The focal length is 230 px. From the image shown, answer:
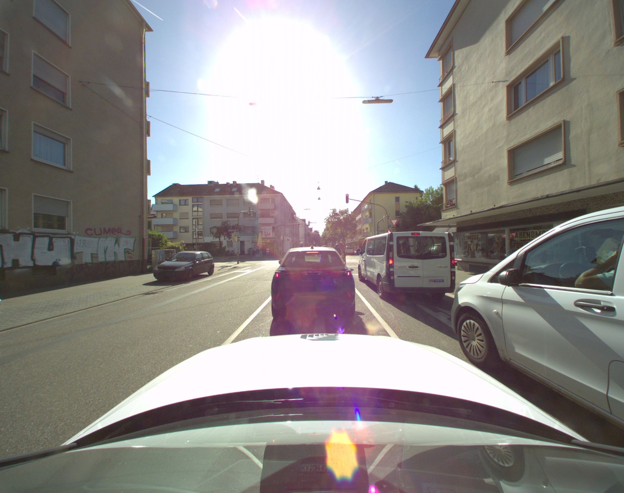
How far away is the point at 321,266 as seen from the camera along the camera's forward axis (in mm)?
4868

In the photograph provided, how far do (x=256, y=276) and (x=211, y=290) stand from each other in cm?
361

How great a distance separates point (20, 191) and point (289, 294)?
11.5 metres

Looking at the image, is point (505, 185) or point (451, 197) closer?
point (505, 185)

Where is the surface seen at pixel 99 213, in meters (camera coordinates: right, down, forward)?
(-10.82, -1.57, 11.64)

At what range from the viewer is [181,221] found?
47.7 m

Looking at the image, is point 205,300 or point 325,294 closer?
point 325,294

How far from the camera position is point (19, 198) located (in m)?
8.57

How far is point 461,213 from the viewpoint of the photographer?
44.2ft

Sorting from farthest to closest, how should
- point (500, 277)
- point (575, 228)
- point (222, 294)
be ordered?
point (222, 294) > point (500, 277) > point (575, 228)

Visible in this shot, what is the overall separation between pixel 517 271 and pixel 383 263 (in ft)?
13.7

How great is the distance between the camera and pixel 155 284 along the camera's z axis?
10.6m

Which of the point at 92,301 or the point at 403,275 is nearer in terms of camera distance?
the point at 403,275

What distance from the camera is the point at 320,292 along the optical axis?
453cm

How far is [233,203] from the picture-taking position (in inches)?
1875

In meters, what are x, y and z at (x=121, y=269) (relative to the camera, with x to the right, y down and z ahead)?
(-10.81, 1.30, 12.94)

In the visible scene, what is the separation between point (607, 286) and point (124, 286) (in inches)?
520

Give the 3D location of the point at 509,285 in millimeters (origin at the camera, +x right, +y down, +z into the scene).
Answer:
(2090, 435, 2525)

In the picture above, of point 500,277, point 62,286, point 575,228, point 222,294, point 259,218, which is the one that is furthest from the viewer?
point 259,218

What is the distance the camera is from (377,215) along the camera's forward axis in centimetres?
4690

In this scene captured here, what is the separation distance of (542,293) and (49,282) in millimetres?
14905

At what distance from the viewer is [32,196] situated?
8.92 m

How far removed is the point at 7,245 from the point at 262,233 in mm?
37757
